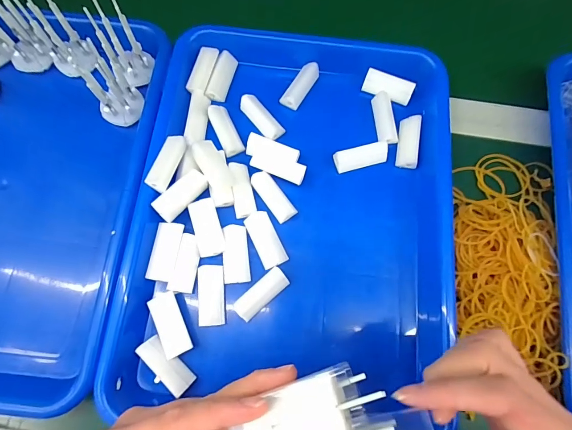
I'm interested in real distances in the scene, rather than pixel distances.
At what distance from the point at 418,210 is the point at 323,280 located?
10.0 centimetres

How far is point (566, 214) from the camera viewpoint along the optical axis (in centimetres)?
27.7

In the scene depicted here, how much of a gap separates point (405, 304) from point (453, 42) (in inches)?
47.87

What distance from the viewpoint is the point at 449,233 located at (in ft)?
0.877

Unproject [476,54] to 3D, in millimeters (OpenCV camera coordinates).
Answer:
(636, -536, 1137)

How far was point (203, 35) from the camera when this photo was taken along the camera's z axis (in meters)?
0.311

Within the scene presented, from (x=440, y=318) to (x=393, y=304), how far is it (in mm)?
35

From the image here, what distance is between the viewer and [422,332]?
259mm

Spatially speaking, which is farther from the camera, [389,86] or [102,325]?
[389,86]

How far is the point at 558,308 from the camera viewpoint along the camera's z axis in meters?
0.262

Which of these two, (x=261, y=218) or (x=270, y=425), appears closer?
(x=270, y=425)

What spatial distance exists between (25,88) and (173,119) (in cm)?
15.8

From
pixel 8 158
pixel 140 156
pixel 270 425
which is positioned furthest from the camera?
pixel 8 158

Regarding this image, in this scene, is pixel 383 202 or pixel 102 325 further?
pixel 383 202

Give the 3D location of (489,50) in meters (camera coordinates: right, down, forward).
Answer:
(0.668, -0.538, 1.116)

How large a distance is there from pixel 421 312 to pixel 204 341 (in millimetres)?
169

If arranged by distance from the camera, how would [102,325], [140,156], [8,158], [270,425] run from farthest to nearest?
[8,158] > [140,156] > [102,325] > [270,425]

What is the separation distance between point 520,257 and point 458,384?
0.510 ft

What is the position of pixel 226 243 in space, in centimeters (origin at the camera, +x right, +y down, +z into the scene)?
(-4.8, 2.3, 27.5)

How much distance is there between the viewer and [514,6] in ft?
3.306

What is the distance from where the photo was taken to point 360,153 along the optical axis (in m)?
0.298

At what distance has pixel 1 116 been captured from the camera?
12.39 inches

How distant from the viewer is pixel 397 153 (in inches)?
12.10
